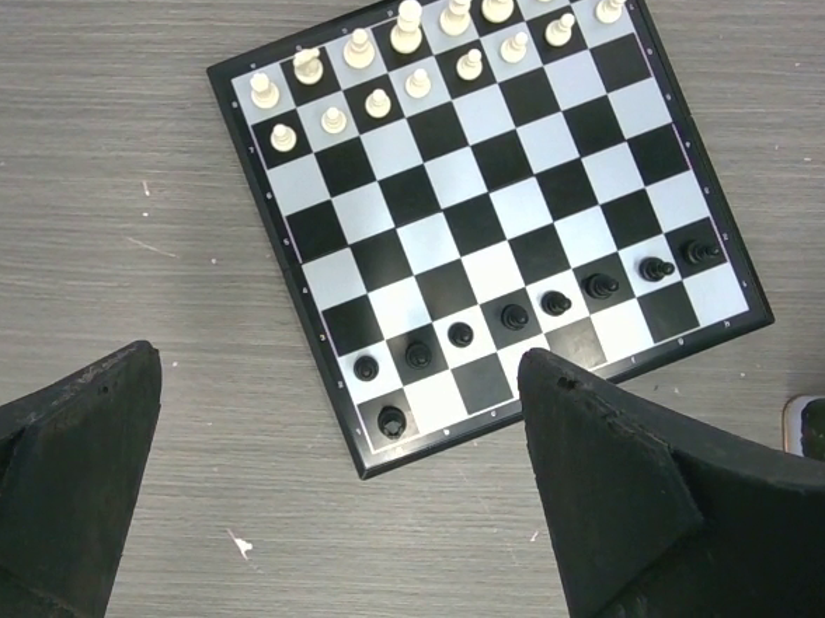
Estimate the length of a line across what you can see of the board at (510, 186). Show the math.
Actual span: about 27.9 cm
Opposite edges: (283, 274), (690, 118)
Span in the image = sqrt((690 - 283)^2 + (274 - 118)^2) = 436 px
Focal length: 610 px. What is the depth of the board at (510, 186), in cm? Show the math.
Distance = focal length * actual span / span in the image = 610 * 27.9 / 436 = 39.0 cm
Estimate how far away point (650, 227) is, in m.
0.382
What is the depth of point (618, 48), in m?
0.386
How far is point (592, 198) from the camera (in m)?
0.383
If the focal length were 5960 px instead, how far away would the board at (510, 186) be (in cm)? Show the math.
Distance = focal length * actual span / span in the image = 5960 * 27.9 / 436 = 381.4 cm
